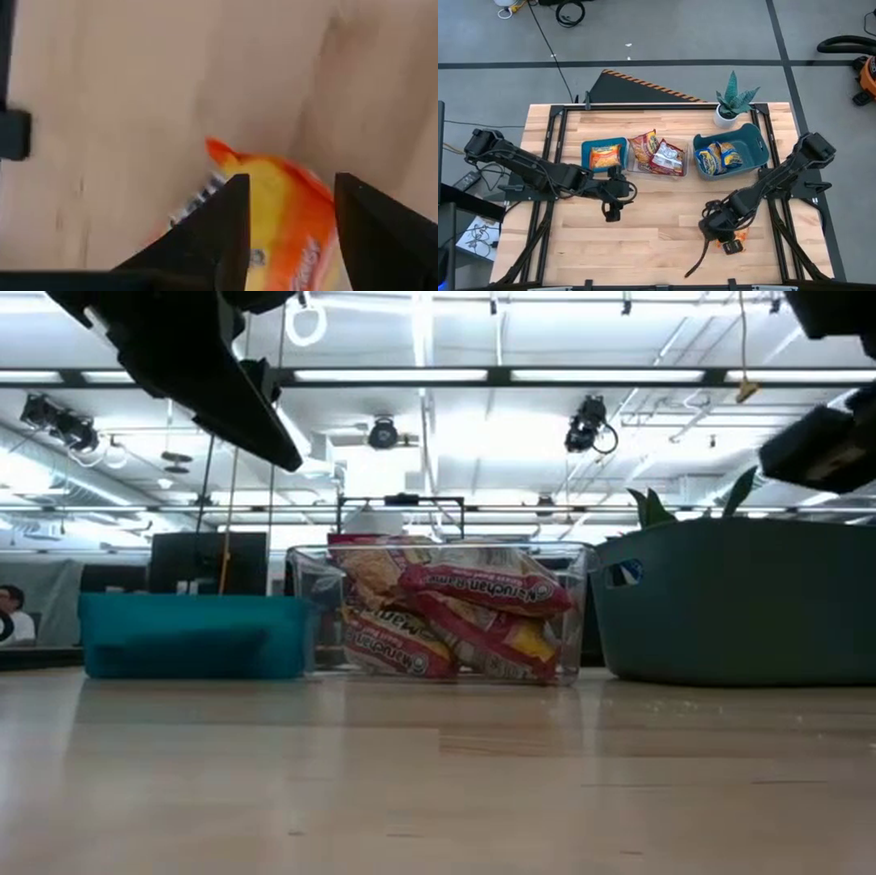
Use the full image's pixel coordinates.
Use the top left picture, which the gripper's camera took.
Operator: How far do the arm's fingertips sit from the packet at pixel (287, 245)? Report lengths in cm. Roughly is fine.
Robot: 3 cm in a straight line.
